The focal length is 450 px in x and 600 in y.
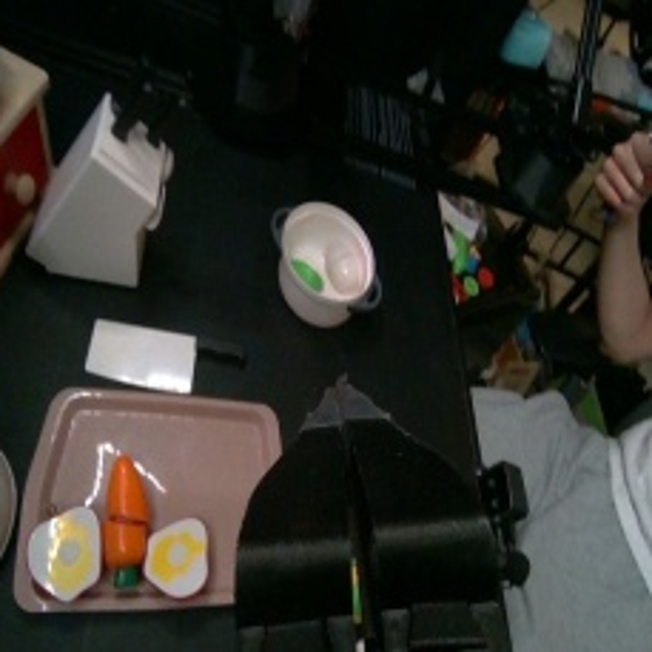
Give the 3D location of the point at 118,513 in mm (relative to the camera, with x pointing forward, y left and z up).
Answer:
(375, 176, -120)

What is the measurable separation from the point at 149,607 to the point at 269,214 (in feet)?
1.31

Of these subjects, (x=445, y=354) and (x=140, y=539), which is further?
(x=445, y=354)

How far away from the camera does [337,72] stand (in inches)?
33.32

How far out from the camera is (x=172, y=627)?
0.38 meters

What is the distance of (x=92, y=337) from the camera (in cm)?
47.8

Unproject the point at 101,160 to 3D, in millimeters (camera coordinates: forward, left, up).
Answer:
(409, 205, 113)

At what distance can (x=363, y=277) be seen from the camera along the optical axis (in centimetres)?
56.3

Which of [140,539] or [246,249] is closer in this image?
[140,539]

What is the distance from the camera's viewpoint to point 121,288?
0.51 meters

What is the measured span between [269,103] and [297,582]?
650mm

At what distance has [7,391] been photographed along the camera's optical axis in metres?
0.43

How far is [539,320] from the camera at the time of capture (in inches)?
33.44

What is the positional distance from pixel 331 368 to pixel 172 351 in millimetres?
186

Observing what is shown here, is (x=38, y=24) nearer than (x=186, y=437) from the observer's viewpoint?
No

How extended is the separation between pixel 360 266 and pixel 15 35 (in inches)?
21.77

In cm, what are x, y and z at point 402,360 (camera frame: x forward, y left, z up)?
(59.0, -10.2, -3.4)

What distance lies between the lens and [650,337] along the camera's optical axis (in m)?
0.76

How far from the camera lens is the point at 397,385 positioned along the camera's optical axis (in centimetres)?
57.0

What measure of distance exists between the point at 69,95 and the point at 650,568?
0.94 metres

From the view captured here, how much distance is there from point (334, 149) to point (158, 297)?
35.8 cm
